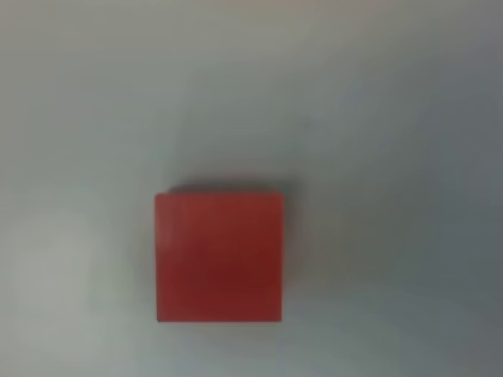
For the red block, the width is 3.9cm.
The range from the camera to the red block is 22.6cm.
